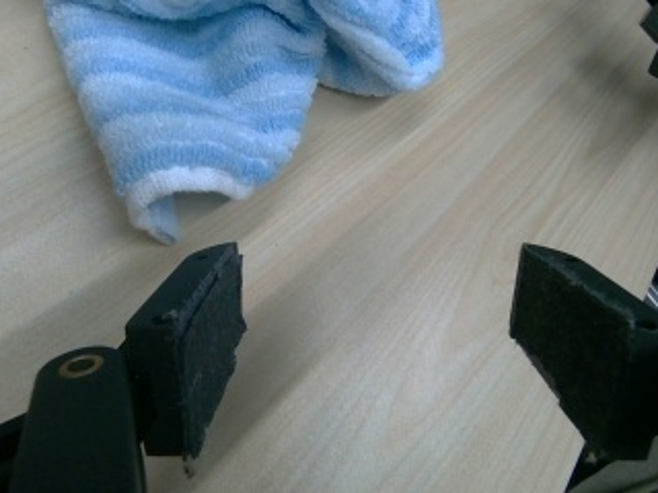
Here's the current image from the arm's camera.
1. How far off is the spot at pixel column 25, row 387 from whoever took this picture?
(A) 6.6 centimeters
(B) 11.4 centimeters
B
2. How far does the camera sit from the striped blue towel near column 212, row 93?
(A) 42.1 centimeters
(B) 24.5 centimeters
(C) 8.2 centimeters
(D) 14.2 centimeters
D
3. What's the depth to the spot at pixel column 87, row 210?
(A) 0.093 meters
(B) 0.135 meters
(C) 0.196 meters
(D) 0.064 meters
B
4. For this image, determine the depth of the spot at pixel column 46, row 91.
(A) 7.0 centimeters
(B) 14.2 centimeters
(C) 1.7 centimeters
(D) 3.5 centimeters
B
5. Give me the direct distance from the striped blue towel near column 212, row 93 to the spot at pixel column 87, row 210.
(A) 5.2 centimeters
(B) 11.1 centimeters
A
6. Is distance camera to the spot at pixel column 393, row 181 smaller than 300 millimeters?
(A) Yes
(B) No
A
